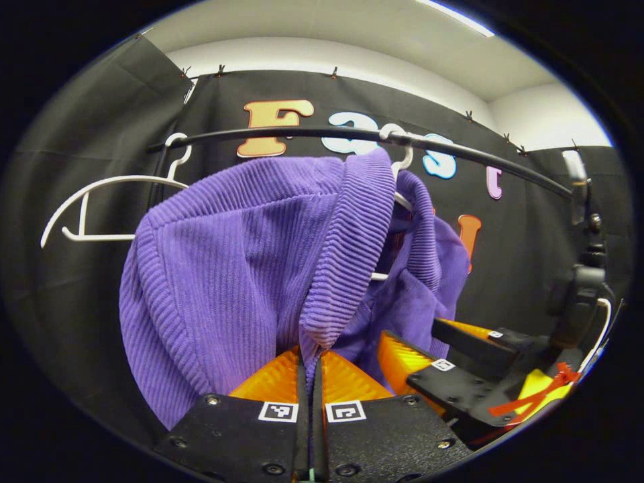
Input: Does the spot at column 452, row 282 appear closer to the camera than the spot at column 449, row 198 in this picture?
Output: yes
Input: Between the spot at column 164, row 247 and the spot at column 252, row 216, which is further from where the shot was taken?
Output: the spot at column 252, row 216
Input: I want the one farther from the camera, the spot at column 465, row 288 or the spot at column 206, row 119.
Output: The spot at column 465, row 288, by depth.
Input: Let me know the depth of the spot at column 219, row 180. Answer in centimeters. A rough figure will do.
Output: Maybe 12 centimetres.
